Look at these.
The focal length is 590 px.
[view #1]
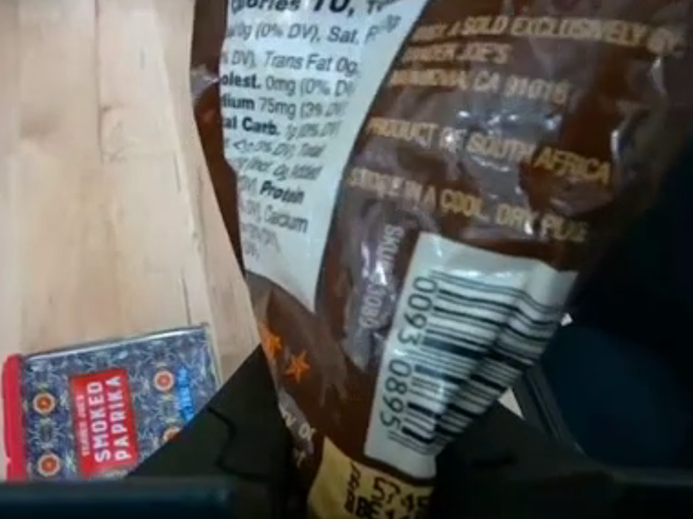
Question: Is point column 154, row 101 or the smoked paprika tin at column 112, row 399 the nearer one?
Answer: The smoked paprika tin at column 112, row 399.

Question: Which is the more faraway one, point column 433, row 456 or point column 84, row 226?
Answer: Point column 84, row 226.

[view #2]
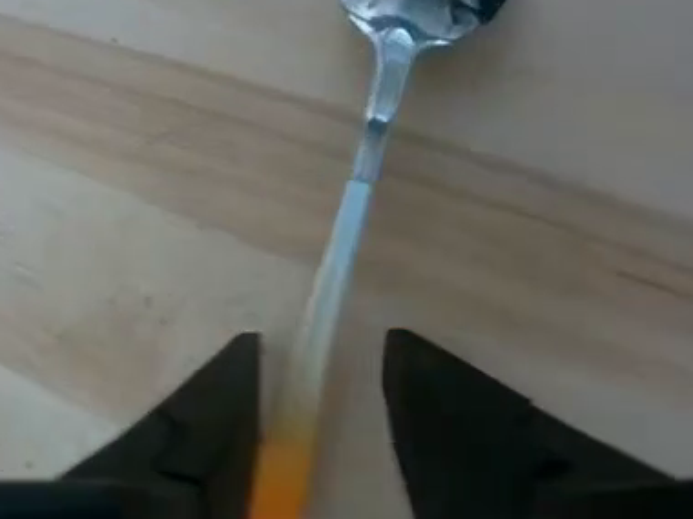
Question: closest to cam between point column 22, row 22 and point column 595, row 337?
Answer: Point column 595, row 337.

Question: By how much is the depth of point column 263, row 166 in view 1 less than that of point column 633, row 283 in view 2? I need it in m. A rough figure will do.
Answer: 0.04 m.

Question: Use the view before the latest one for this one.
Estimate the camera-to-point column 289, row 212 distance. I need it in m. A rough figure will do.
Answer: 0.07 m.

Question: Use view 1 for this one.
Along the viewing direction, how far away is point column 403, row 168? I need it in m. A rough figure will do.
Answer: 0.06 m.

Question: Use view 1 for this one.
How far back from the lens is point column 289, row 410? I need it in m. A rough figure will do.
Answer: 0.07 m.

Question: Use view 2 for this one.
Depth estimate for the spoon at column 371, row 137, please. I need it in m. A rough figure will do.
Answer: 0.12 m.

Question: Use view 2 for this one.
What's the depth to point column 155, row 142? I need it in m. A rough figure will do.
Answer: 0.12 m.

